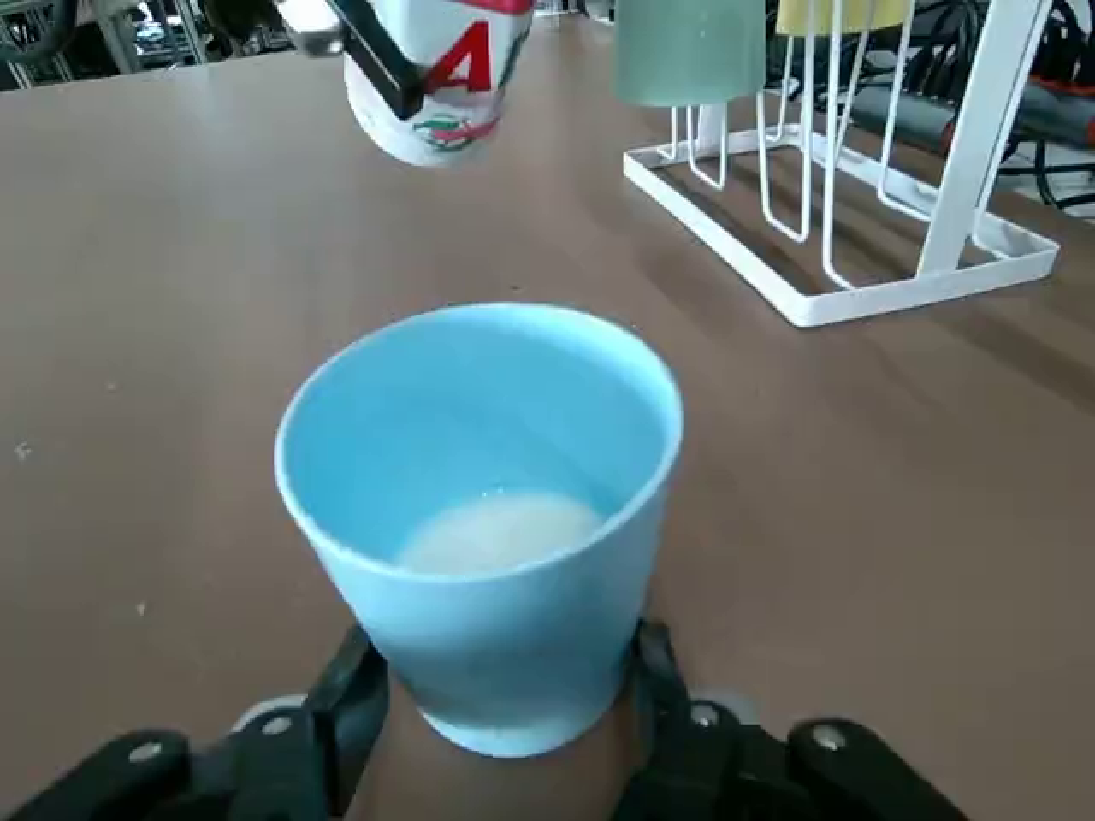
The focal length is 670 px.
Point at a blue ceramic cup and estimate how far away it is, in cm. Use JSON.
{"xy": [483, 519], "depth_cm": 16.4}
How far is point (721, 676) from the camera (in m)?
0.166
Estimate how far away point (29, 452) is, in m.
0.262
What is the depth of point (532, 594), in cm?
9.7
